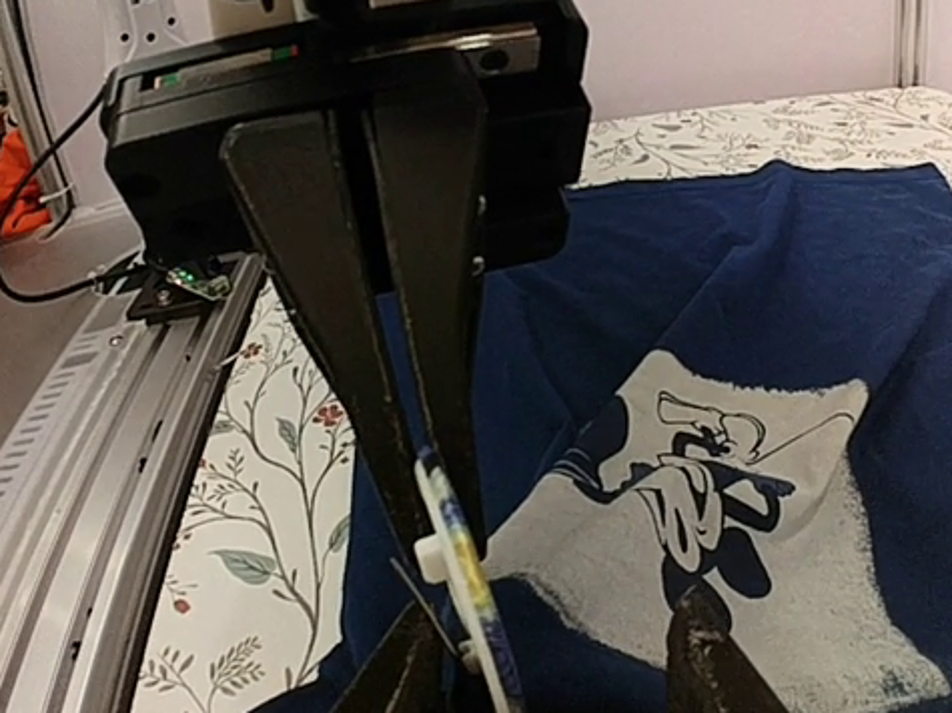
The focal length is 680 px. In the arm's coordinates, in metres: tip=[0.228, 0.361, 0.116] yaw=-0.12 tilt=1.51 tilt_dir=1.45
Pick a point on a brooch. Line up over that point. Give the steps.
Brooch: at (465, 597)
Where the gripper would land: below the image
Offset right in the image ≈ -0.009 m
Offset up in the image ≈ -0.007 m (as if seen from straight overhead; perspective puts the point's pixel above the landing spot)
Image right, in the arm's axes = (cos(yaw), sin(yaw)) = (cos(-0.12), sin(-0.12)) = (0.993, -0.120)
Image up, in the arm's axes = (-sin(yaw), cos(yaw)) = (0.120, 0.993)
Move = offset right × image right + offset up × image up = -0.009 × (0.993, -0.120) + (-0.007) × (0.120, 0.993) = (-0.010, -0.006) m
New position = tip + move = (0.228, 0.361) + (-0.010, -0.006) = (0.218, 0.355) m
Distance to move = √((-0.010)² + (-0.006)²) = 0.012 m
Lined up before the move (within 0.02 m)? 0.012 < 0.02, so yes
